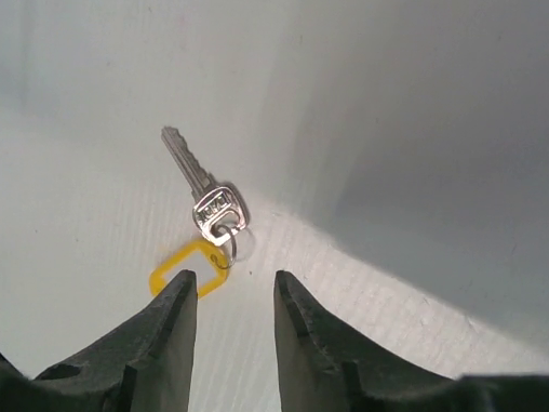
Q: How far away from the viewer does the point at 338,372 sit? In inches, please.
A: 2.8
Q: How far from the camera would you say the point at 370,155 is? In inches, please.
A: 5.9
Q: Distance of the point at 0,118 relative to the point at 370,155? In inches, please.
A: 8.4
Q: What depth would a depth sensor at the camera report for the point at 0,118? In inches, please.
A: 10.0
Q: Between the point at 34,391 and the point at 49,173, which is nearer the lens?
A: point at 34,391
